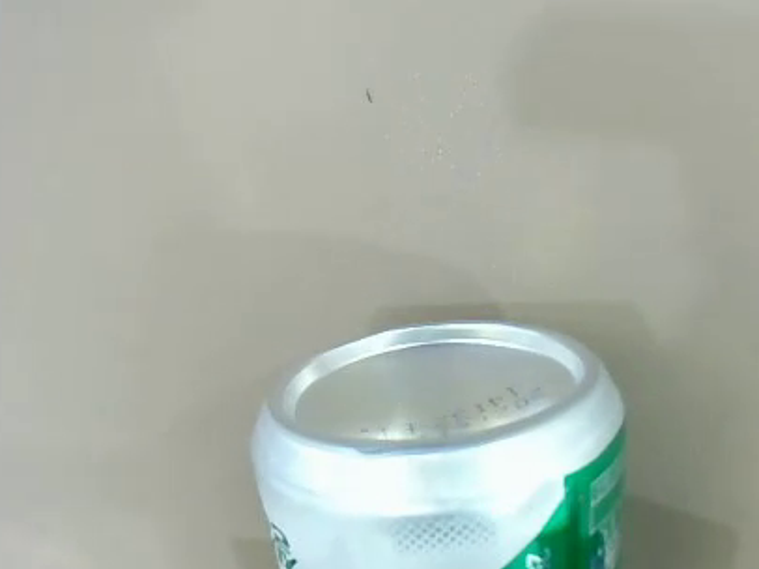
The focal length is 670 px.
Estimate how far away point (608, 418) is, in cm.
9.1
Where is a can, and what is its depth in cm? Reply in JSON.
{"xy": [436, 461], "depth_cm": 7.9}
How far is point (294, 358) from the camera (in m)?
0.127
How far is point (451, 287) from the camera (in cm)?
11.7
